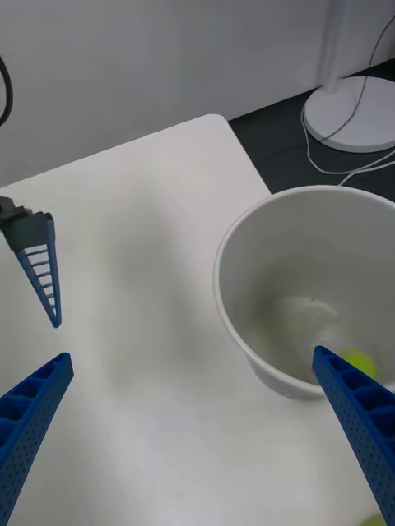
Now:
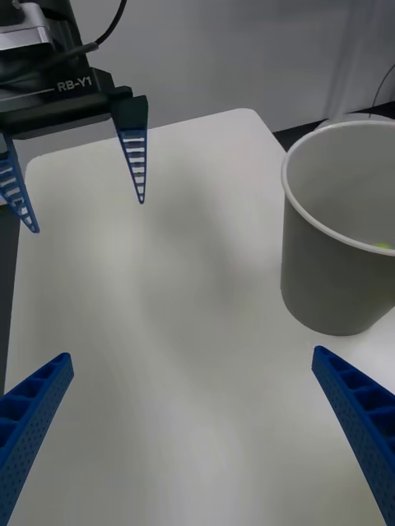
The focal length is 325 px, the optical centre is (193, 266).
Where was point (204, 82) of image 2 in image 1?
[180, 64]
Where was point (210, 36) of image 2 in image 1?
[180, 13]
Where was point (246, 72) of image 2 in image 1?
[225, 48]
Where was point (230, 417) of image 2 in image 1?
[192, 500]
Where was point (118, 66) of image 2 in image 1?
[84, 57]
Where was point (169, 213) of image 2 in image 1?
[131, 256]
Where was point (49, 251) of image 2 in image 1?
[10, 309]
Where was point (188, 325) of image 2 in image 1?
[150, 393]
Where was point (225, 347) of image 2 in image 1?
[188, 417]
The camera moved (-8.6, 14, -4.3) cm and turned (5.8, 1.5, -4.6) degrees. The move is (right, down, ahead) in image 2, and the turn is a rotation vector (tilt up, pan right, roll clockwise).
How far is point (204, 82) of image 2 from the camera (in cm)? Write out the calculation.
Match in image 1: (180, 64)
Lens distortion: small
Without the rotation = (180, 64) rotated by (-5.8, -1.5, 4.6) degrees = (187, 106)
Shift in y = 106 - 82 = 24 px
Pixels from centre = 106 - 266 = -160 px
Depth = (focal length * move down - pixels from centre * move ahead) / shift = (325 * 14 - (-160) * (-4.3)) / 24 = (4550 - 688) / 24 = 3862 / 24 = 160.9 cm
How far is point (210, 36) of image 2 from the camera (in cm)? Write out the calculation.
Match in image 1: (180, 13)
Lens distortion: too large to triangulate
Depth by eye ~ 147.4 cm
